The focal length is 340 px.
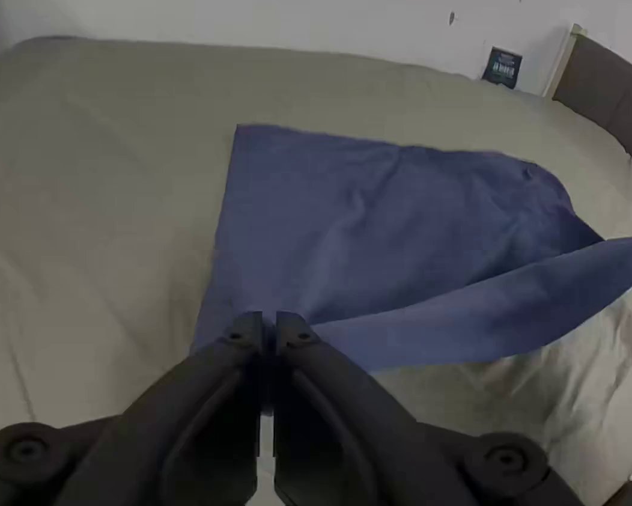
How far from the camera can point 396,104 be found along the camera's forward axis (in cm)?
70.0

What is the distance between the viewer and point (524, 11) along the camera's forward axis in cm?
90.4

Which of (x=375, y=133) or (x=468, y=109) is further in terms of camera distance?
(x=468, y=109)

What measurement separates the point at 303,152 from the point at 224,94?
9.08 inches

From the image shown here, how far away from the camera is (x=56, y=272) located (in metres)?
0.280

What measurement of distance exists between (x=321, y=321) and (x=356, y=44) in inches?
37.27

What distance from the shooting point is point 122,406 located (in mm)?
231

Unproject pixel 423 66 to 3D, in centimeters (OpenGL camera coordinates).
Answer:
(37.7, 59.8, -98.8)

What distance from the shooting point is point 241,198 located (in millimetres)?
405

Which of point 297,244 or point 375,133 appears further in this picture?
point 375,133

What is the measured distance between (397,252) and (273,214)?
0.154 metres

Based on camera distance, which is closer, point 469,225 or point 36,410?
point 36,410

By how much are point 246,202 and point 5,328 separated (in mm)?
303

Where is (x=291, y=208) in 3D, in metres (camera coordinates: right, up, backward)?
(-0.030, 0.053, -0.411)

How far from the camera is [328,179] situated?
0.460 meters

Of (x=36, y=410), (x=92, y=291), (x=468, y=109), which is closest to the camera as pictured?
(x=36, y=410)

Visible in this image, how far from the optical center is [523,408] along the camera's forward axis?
0.298 meters

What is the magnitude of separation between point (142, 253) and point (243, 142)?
0.242 meters

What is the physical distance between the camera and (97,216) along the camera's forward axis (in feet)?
1.099

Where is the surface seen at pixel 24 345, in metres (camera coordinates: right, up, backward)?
(-0.251, -0.101, -0.227)

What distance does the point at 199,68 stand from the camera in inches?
25.45

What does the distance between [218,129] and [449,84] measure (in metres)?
0.758

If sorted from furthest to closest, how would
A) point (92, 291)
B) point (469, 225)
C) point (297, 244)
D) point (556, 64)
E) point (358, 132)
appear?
1. point (556, 64)
2. point (358, 132)
3. point (469, 225)
4. point (297, 244)
5. point (92, 291)
